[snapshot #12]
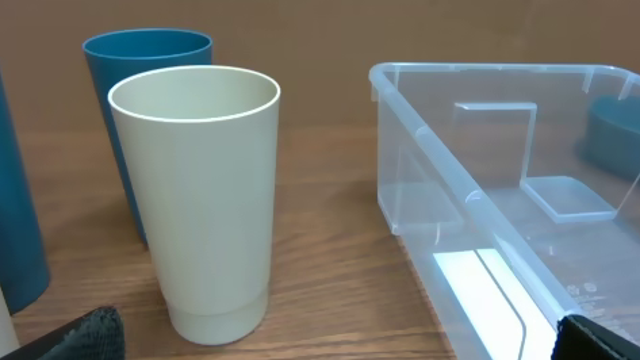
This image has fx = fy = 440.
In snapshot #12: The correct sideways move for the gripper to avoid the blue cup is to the right.
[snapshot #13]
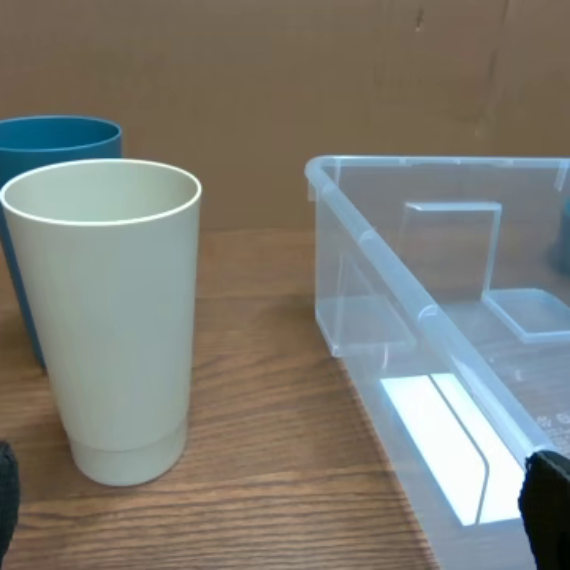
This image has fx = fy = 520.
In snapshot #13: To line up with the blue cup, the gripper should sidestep left.
